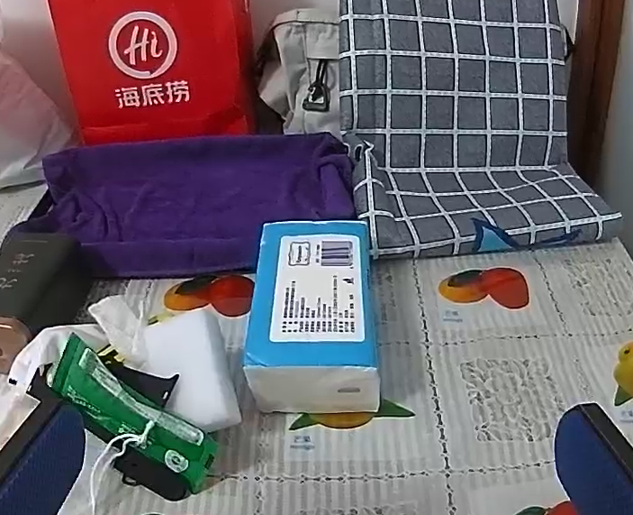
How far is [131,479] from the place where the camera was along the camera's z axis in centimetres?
34.7

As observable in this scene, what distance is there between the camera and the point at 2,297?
1.324 feet

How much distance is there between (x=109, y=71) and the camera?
2.027ft

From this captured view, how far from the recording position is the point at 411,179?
1.922ft

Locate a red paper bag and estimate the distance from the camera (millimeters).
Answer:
(157, 43), 598 millimeters

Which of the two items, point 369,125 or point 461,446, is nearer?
point 461,446

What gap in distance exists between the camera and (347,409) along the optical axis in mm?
384

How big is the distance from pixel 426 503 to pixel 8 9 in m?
0.802

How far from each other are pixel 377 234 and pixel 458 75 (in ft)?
0.722

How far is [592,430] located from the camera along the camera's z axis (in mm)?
92

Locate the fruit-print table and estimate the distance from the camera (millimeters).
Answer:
[533, 354], 419 millimeters

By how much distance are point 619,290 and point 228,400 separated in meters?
0.370

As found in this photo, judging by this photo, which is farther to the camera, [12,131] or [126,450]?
[12,131]

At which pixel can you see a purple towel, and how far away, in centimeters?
(202, 197), 60.9 centimeters

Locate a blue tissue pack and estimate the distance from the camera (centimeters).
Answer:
[312, 314], 38.6 centimeters

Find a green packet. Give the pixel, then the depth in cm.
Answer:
[130, 413], 33.2 cm

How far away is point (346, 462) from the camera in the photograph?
0.355 meters

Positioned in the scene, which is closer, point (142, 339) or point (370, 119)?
point (142, 339)

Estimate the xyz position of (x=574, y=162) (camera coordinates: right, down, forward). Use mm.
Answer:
(404, -147, 796)

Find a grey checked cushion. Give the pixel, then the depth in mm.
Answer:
(461, 102), 586 mm

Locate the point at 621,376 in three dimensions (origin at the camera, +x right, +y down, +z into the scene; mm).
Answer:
(244, 97, 390)

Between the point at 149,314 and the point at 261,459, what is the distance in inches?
7.12

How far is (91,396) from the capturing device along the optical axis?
1.108 feet
